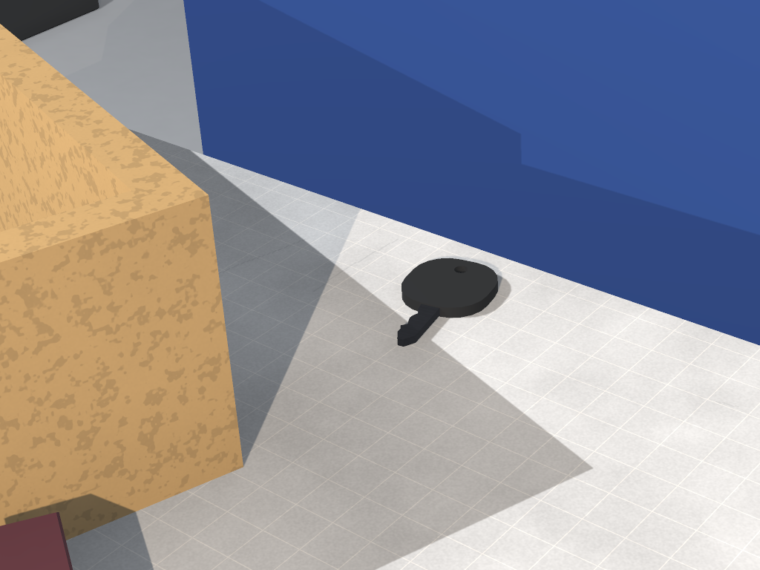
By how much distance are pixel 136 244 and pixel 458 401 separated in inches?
4.05

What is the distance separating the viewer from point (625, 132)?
83.9 cm

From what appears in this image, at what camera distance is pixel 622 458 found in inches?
14.64

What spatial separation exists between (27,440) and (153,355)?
33mm

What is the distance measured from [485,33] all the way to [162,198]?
558 mm

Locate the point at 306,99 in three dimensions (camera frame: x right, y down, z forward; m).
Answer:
(-0.047, -0.119, 0.992)

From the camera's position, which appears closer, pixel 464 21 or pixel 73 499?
pixel 73 499

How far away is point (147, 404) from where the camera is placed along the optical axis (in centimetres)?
35.4

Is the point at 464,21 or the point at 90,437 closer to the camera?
the point at 90,437

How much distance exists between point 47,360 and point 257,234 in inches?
5.93

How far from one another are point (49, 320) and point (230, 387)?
0.171 feet

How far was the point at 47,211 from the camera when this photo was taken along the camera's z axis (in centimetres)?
40.8

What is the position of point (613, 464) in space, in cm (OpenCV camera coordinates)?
(5.6, 4.3, 37.0)

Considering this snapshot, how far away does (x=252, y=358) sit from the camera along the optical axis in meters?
0.418

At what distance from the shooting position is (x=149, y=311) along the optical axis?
0.343 metres

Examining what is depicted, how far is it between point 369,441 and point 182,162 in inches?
6.85

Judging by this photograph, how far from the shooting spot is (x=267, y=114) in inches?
40.31

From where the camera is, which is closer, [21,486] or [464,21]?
[21,486]

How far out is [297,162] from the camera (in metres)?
1.026

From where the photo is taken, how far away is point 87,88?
294.3cm

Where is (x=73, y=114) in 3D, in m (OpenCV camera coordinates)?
(-0.075, -0.042, 0.380)
